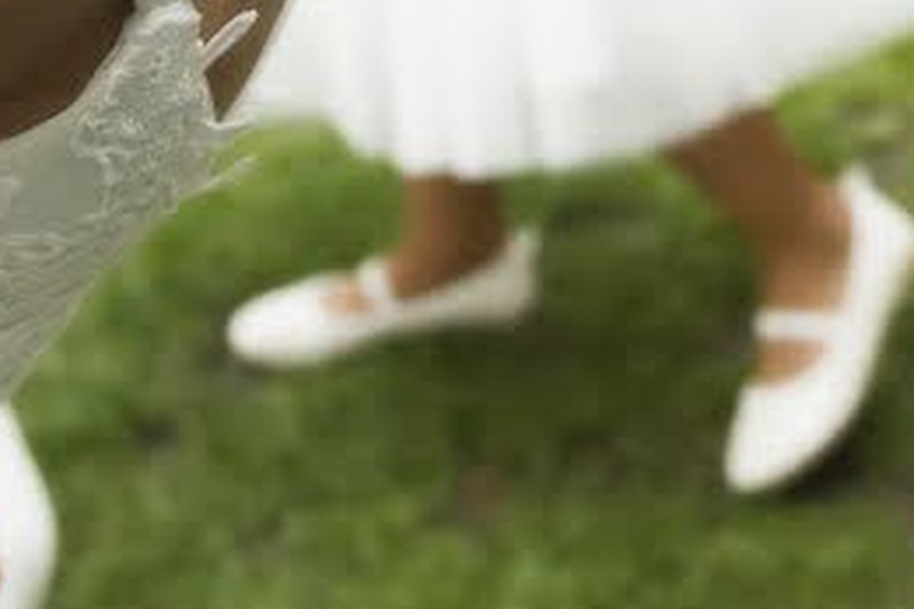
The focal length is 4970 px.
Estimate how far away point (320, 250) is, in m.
2.347
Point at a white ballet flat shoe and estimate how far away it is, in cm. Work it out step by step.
Location: (842, 355)
Edges: (754, 491), (901, 208)
Apparent span = √((901 - 754)² + (491 - 208)²) = 319 px
Real span ≈ 13.5 cm
Distance = focal length × real span / apparent span = 4970 × 13.5 / 319 = 210.3 cm
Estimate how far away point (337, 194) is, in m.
2.411
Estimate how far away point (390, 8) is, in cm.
207.2
